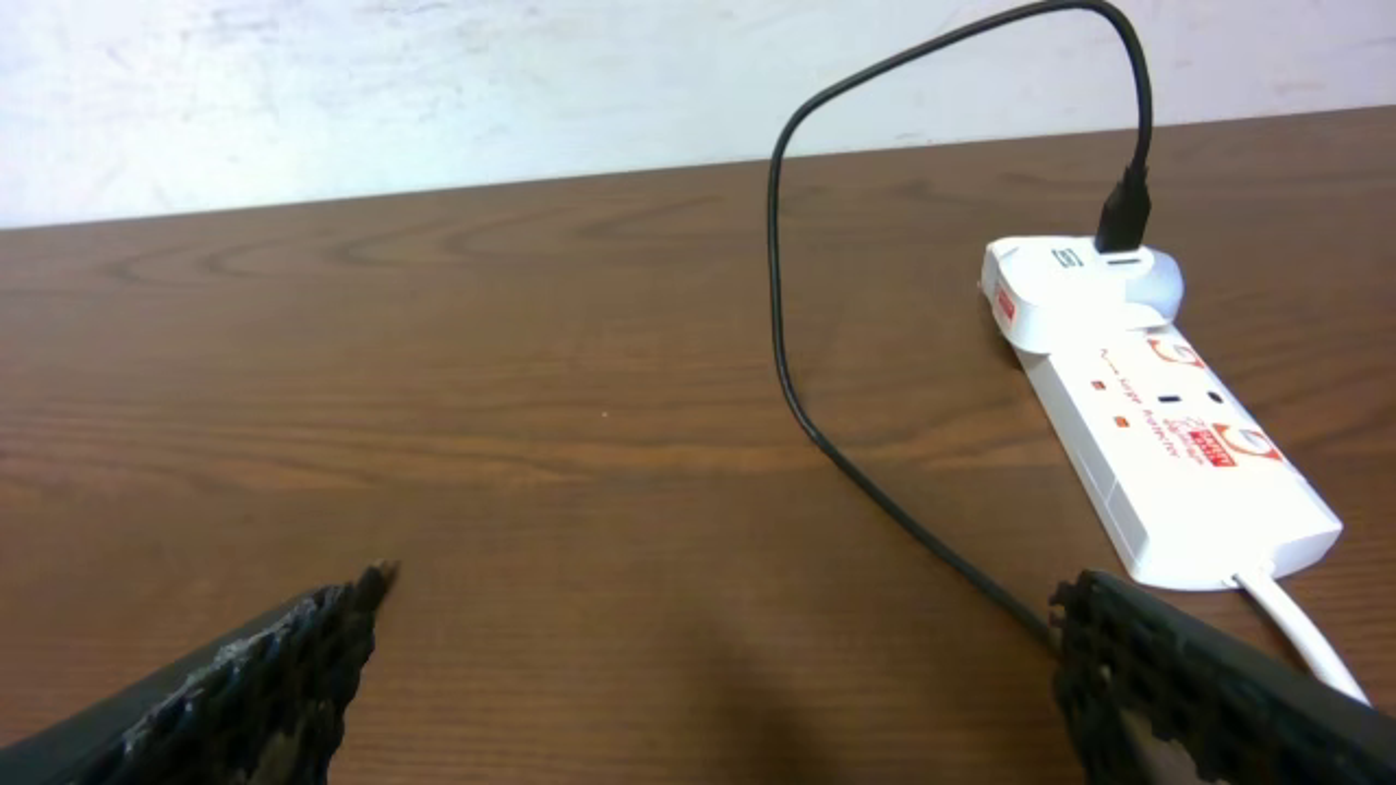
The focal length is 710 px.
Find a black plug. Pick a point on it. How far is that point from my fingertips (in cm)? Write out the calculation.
Where the fingertips would meet: pixel (690, 648), depth ≈ 9.5 cm
Black plug: pixel (1126, 206), depth ≈ 28.6 cm
Forward = object depth - fingertip depth = 28.6 - 9.5 = 19.1 cm
Right of the fingertips ≈ 17.8 cm
Down from the fingertips ≈ -10.9 cm
Distance = sqrt(forward^2 + right^2 + down^2) = sqrt(19.1^2 + 17.8^2 + (-10.9)^2) = 28.3 cm
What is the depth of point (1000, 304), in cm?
31.7
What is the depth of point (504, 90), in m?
0.549
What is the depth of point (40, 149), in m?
0.598
